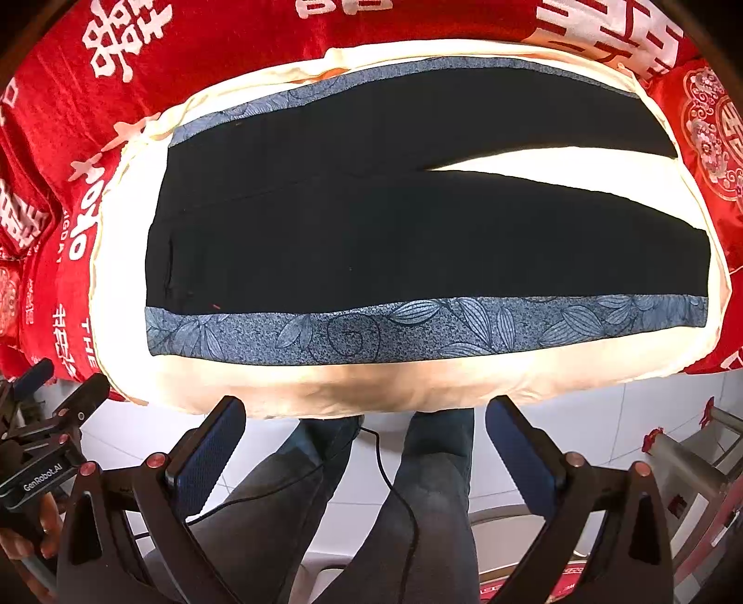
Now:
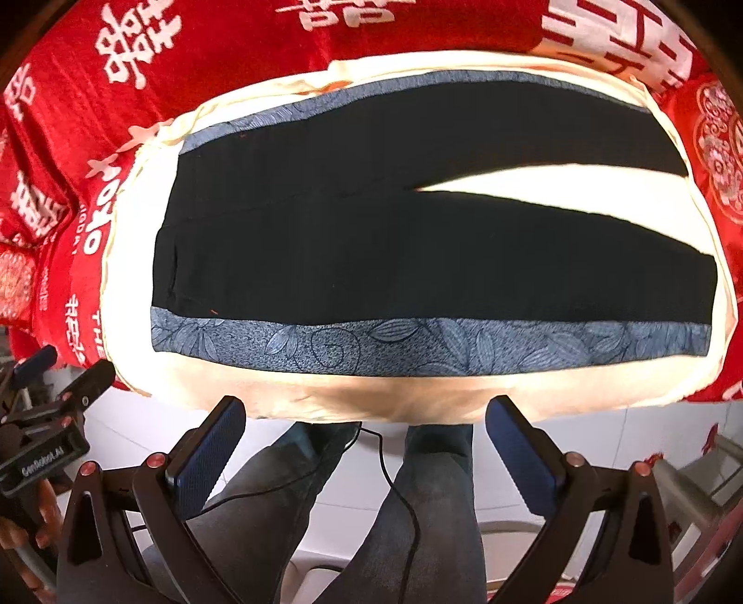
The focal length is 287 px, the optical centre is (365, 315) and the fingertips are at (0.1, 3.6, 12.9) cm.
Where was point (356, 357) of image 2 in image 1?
[376, 342]
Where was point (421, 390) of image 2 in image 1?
[442, 373]
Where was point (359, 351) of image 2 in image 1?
[379, 336]
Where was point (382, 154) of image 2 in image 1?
[388, 137]
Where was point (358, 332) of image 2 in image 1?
[378, 316]
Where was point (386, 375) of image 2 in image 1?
[408, 359]
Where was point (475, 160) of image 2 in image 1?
[481, 143]
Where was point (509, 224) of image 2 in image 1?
[519, 202]
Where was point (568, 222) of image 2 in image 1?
[571, 201]
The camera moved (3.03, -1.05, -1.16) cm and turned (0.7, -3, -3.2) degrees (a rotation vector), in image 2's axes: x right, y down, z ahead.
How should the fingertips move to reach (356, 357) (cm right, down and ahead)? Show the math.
Match in image 1: (376, 342)
Lens distortion: small
Without the rotation = (376, 342) rotated by (-0.7, 3, 3.2) degrees = (389, 347)
Parallax in x = 389 - 356 = 33 px
Pixels from centre = 389 - 365 = 24 px
Depth = (focal length * move right - pixels from centre * move ahead) / parallax = (287 * 3.03 - 24 * (-1.16)) / 33 = (869.61 - (-27.84)) / 33 = 897.45 / 33 = 27.2 cm
Right of the camera = (x - centre x) * depth / focal length = (356 - 365) * 27.2 / 287 = -0.9 cm
Down from the camera = (y - centre y) * depth / focal length = (357 - 315) * 27.2 / 287 = 4.0 cm
Offset = (right, down, depth) - fingertips = (-0.9, 4.0, 27.2) - (0.1, 3.6, 12.9) = (-1.0, 0.4, 14.3) cm
Would closing now pinch that exact spot? no
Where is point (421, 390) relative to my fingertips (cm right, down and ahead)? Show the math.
Match in image 1: (442, 373)
Lens distortion: small
Without the rotation = (442, 373) rotated by (-0.7, 3, 3.2) degrees = (455, 382)
Parallax in x = 455 - 421 = 34 px
Pixels from centre = 455 - 365 = 90 px
Depth = (focal length * move right - pixels from centre * move ahead) / parallax = (287 * 3.03 - 90 * (-1.16)) / 34 = (869.61 - (-104.4)) / 34 = 974.01 / 34 = 28.6 cm
Right of the camera: about 5.7 cm
Down from the camera: about 7.7 cm
Offset = (right, down, depth) - fingertips = (5.7, 7.7, 28.6) - (0.1, 3.6, 12.9) = (5.6, 4.1, 15.7) cm
Would closing now pinch that exact spot? no
